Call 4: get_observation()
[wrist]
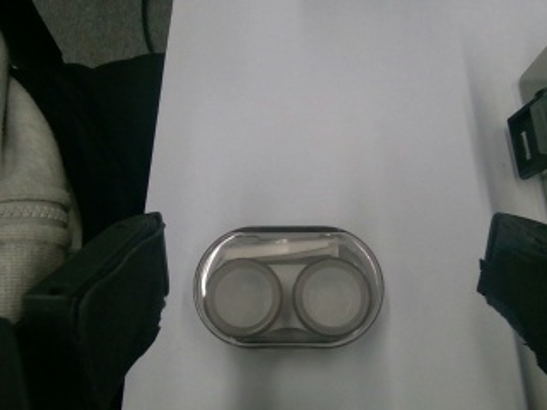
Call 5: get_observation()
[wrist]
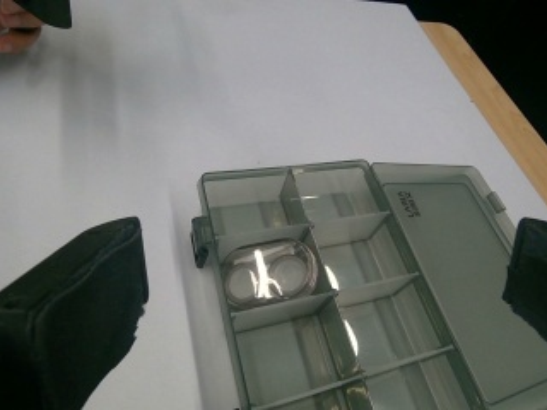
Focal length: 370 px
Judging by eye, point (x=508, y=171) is 37.6 centimeters from the camera.
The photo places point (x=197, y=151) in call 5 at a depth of 31.5 centimeters.
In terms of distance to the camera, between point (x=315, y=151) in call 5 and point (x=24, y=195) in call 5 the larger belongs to point (x=315, y=151) in call 5.
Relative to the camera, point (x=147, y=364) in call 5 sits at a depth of 22.2 centimeters.
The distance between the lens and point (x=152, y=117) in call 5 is 32.5 centimeters.
